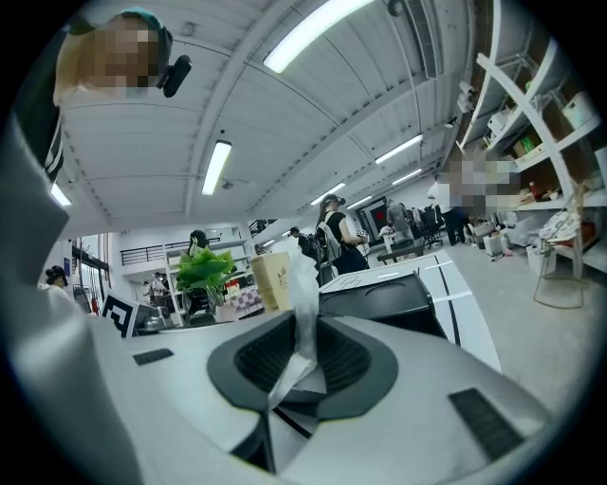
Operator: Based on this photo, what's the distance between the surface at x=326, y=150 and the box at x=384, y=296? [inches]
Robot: 116.7 in
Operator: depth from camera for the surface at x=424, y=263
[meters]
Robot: 0.476 m
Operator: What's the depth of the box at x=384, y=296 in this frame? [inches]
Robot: 9.1 in
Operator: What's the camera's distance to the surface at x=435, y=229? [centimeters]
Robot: 345.6 cm
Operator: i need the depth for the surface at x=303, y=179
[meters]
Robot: 3.734 m
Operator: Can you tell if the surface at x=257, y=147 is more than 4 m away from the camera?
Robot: nope
